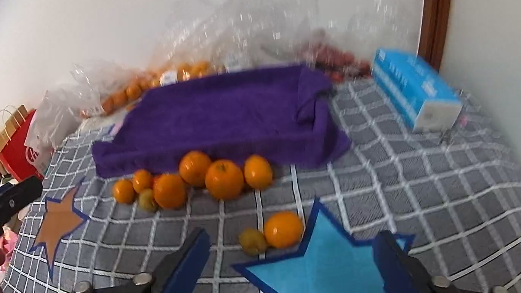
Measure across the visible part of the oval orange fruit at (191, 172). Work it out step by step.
Actual size ~ 4.0 cm
Opposite edges: (188, 184), (199, 151)
Size in pixels = sqrt((199 - 188)**2 + (184 - 151)**2) = 35 px
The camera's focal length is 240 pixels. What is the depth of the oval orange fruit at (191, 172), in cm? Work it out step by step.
Distance = focal length * actual size / size in pixels = 240 * 4.0 / 35 = 27.4 cm
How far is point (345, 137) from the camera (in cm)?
29.0
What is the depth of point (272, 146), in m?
0.271
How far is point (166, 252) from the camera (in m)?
0.212
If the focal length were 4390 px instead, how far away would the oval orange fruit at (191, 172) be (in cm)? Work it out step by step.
Distance = focal length * actual size / size in pixels = 4390 * 4.0 / 35 = 501.7 cm
